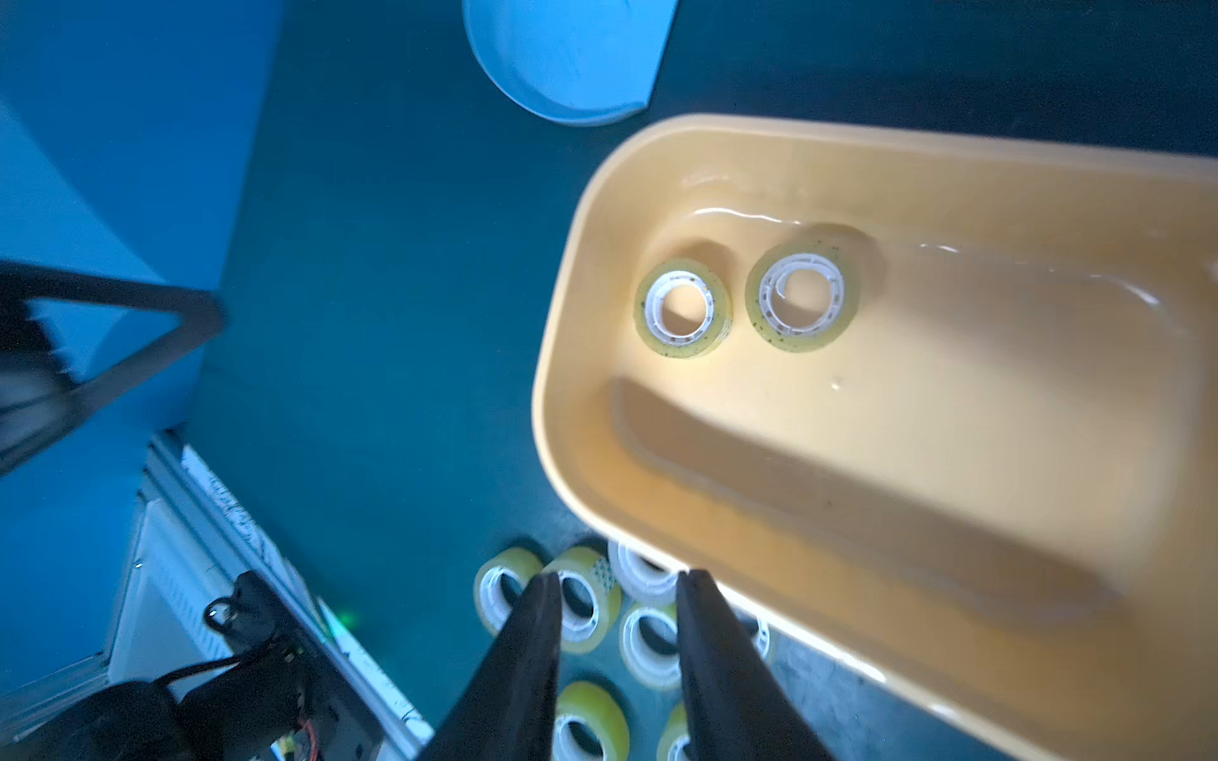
| the tape roll at (679,273) width | 0.044 meters |
